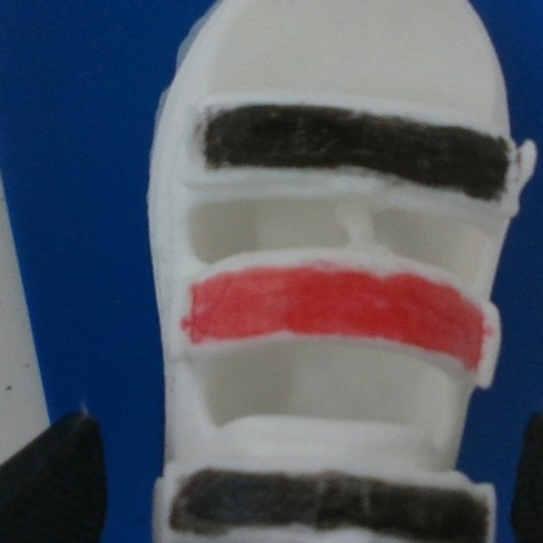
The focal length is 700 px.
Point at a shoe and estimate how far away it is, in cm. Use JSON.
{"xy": [338, 309], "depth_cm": 8.7}
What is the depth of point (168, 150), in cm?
9.9
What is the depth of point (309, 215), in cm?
9.1
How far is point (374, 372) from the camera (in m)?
0.09
